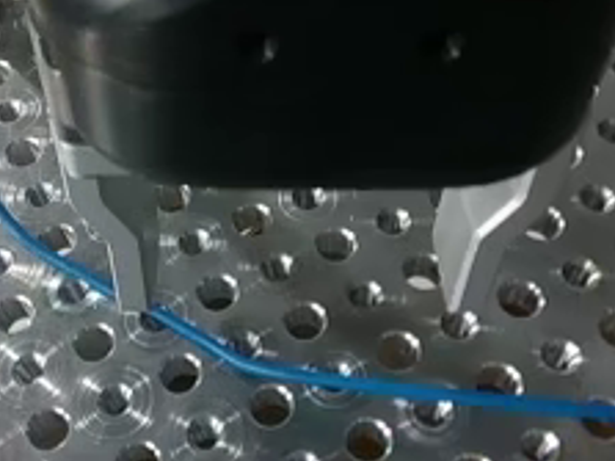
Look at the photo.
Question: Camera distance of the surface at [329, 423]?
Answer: approximately 164mm

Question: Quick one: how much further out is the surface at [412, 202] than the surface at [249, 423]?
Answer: approximately 26mm

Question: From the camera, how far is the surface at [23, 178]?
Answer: approximately 197mm

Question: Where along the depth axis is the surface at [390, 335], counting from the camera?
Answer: approximately 175mm

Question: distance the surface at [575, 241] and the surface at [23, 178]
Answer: approximately 127mm

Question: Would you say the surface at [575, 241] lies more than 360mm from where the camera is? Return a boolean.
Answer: false

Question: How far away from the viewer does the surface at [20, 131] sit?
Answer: approximately 205mm

